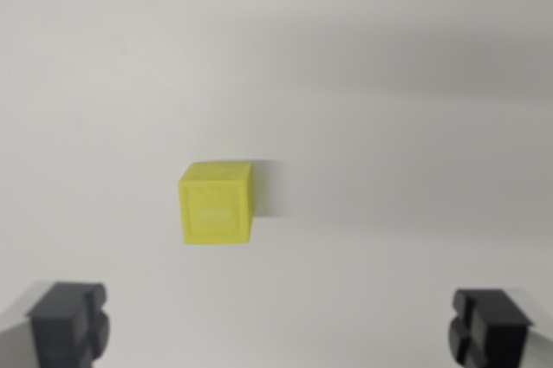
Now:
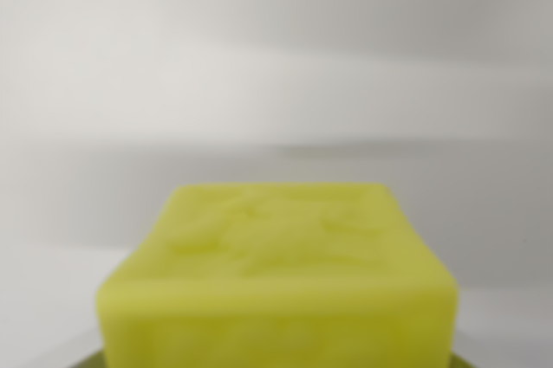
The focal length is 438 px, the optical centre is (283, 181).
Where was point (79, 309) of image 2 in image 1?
[143, 229]
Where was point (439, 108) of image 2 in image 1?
[280, 148]
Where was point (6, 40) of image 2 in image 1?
[117, 125]
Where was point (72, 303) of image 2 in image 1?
[140, 226]
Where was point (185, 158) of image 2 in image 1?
[184, 167]
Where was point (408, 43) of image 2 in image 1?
[266, 125]
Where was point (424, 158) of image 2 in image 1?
[276, 167]
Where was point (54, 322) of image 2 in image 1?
[132, 234]
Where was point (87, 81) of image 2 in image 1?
[147, 140]
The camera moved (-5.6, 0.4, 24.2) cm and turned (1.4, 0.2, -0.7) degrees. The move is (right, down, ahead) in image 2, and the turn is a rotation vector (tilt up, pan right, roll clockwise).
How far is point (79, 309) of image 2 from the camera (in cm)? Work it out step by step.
Same point in image 1: (143, 229)
Lens distortion: small
Corrected for the turn = (143, 229) rotated by (-1.4, -0.2, 0.7) degrees = (140, 238)
Shift in y = 238 - 309 = -71 px
Pixels from centre = 238 - 181 = 57 px
Depth = (focal length * move down - pixels from centre * move ahead) / shift = (438 * 0.4 - 57 * 24.2) / (-71) = (175.2 - 1379.4) / (-71) = -1204.2 / (-71) = 17.0 cm
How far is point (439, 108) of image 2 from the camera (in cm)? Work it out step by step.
Same point in image 1: (280, 148)
Lens distortion: small
Corrected for the turn = (280, 148) rotated by (-1.4, -0.2, 0.7) degrees = (279, 159)
Shift in x = 279 - 439 = -160 px
Pixels from centre = 279 - 283 = -4 px
Depth = (focal length * move right - pixels from centre * move ahead) / shift = (438 * (-5.6) - (-4) * 24.2) / (-160) = (-2452.8 - (-96.8)) / (-160) = -2356 / (-160) = 14.7 cm
